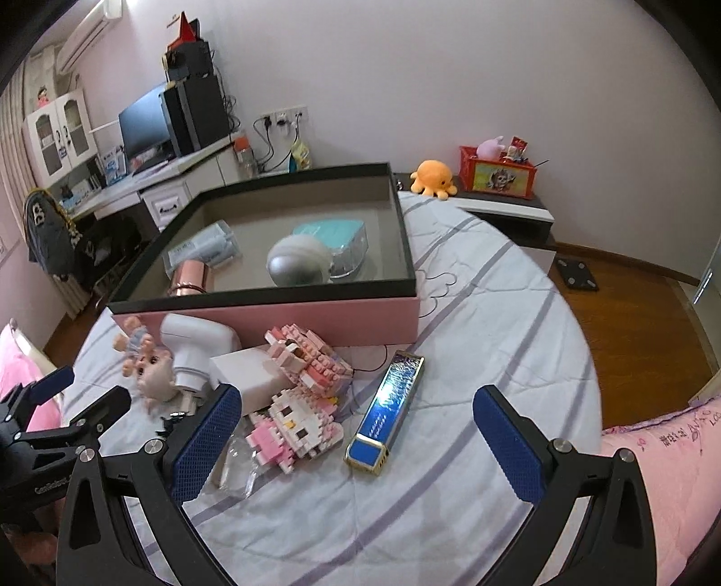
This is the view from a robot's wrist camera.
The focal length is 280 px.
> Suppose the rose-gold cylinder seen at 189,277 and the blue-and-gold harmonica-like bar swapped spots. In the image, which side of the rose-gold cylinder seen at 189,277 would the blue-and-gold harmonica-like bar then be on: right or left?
left
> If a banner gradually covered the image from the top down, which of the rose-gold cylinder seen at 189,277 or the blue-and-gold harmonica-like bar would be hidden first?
the rose-gold cylinder
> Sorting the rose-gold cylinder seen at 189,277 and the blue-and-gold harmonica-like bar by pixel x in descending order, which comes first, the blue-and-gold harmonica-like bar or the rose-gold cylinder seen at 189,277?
the blue-and-gold harmonica-like bar
